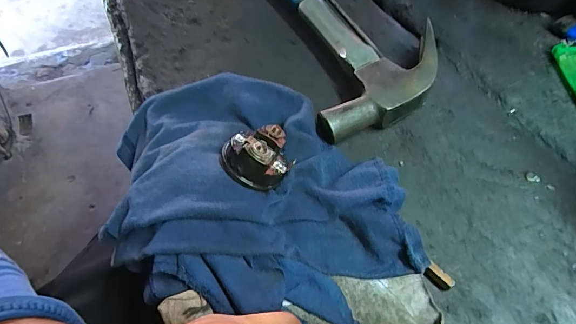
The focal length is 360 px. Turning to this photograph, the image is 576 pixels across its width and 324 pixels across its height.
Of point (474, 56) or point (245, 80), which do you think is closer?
point (245, 80)

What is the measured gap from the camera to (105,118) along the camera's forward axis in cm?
141.5

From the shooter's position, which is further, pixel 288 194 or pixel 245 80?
pixel 245 80

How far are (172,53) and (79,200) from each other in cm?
106.6

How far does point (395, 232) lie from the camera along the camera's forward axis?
8.67 inches

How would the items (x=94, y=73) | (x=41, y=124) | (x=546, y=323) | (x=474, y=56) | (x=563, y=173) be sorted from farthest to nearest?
1. (x=94, y=73)
2. (x=41, y=124)
3. (x=474, y=56)
4. (x=563, y=173)
5. (x=546, y=323)

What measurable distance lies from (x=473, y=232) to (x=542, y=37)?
0.704ft

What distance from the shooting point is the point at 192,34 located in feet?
1.242

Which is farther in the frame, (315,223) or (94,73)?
(94,73)

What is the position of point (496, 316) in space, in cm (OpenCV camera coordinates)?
(12.0, 8.9, 22.0)

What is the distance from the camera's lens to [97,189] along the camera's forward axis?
121.5 cm

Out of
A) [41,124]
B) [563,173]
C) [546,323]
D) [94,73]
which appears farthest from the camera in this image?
[94,73]

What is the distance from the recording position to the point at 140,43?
364 millimetres

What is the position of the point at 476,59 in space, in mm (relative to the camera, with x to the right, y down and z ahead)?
(168, -93, 336)

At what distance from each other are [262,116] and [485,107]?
18.2 cm

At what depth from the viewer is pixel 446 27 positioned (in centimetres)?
36.3

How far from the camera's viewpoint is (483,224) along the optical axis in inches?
9.89

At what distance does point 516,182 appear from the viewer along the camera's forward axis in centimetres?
26.5

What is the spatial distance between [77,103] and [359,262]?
1.575 m

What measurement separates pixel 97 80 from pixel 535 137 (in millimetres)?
1694

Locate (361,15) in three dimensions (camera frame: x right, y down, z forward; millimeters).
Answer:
(75, -152, 378)

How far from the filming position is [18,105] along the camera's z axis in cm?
144.9

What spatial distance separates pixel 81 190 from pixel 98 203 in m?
0.091
